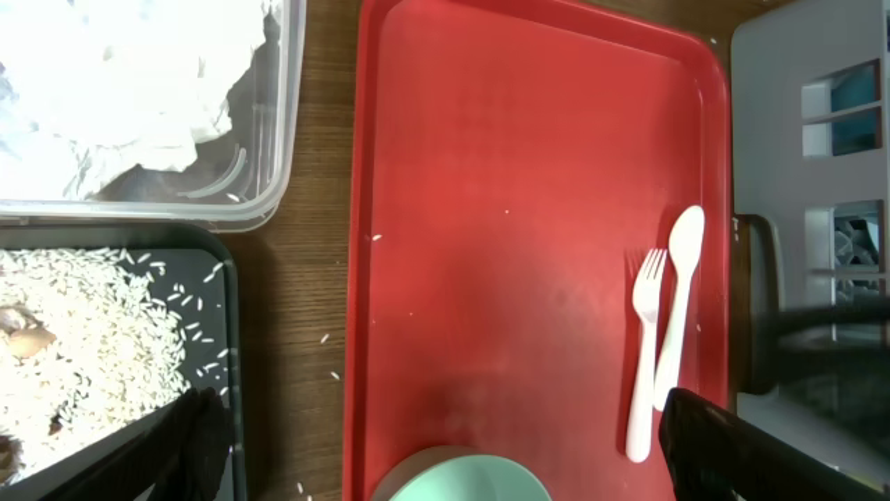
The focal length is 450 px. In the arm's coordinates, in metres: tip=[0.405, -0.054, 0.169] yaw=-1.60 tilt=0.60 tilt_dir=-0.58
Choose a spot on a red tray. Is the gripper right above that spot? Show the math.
Red tray: at (543, 105)
Going straight down, the gripper lands at: (339, 323)
Offset right in the image ≈ 0.136 m
Offset up in the image ≈ 0.149 m
Image right, in the arm's axes = (cos(yaw), sin(yaw)) = (cos(-1.60), sin(-1.60)) = (-0.029, -1.000)
Image up, in the arm's axes = (-sin(yaw), cos(yaw)) = (1.000, -0.029)
Move = offset right · image right + offset up · image up = 0.136 · (-0.029, -1.000) + 0.149 · (1.000, -0.029) = (0.145, -0.140) m
Target = tip + move = (0.405, -0.054) + (0.145, -0.140) = (0.550, -0.194) m
Distance to move = √(0.145² + (-0.140)²) = 0.202 m
Lined up (within 0.02 m)? 0.202 ≥ 0.02, so no
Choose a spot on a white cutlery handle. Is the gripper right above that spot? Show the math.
White cutlery handle: at (641, 402)
Going straight down, the gripper lands at: (339, 323)
Offset right in the image ≈ 0.218 m
Offset up in the image ≈ -0.064 m
Image right, in the arm's axes = (cos(yaw), sin(yaw)) = (cos(-1.60), sin(-1.60)) = (-0.029, -1.000)
Image up, in the arm's axes = (-sin(yaw), cos(yaw)) = (1.000, -0.029)
Move = offset right · image right + offset up · image up = 0.218 · (-0.029, -1.000) + (-0.064) · (1.000, -0.029) = (-0.070, -0.216) m
Target = tip + move = (0.405, -0.054) + (-0.070, -0.216) = (0.335, -0.270) m
Distance to move = √((-0.070)² + (-0.216)²) = 0.227 m
Lined up (within 0.02 m)? 0.227 ≥ 0.02, so no
